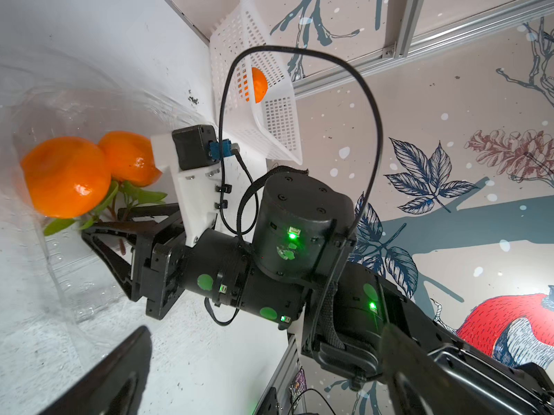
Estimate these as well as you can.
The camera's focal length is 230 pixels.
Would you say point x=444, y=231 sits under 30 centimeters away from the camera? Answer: no
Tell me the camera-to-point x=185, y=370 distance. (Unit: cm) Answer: 31.4 centimeters
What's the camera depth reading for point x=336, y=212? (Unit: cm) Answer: 16.0 centimeters
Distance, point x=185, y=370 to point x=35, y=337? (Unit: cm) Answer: 19.1 centimeters
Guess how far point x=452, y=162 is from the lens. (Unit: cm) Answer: 59.9 centimeters
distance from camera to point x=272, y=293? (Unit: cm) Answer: 18.9 centimeters
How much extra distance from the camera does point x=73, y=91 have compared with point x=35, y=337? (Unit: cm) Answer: 4.7 centimeters
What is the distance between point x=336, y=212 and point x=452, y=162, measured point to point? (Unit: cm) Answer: 59.8 centimeters
